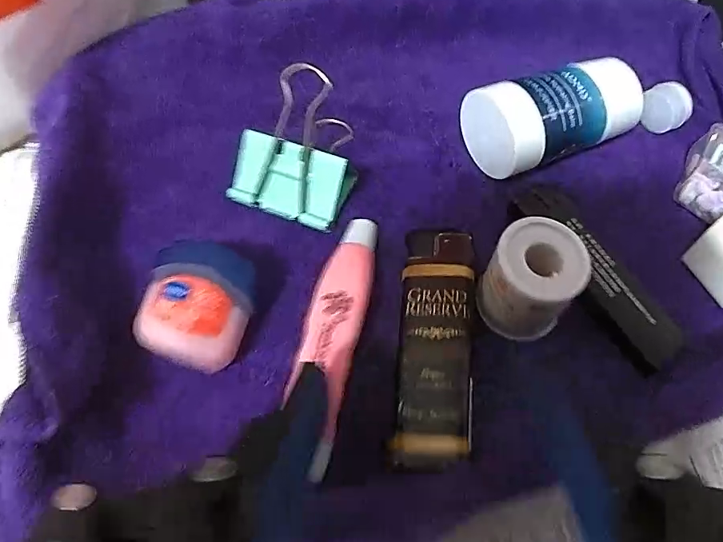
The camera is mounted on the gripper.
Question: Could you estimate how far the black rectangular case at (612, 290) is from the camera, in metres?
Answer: 0.160 m

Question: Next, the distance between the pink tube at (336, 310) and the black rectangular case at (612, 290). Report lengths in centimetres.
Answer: 9.1 cm

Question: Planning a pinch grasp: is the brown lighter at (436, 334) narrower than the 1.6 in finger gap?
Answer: yes

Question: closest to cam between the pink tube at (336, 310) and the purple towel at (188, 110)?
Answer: the pink tube

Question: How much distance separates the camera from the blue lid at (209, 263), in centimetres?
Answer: 13.8 cm

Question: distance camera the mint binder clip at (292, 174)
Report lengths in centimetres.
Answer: 16.5 cm

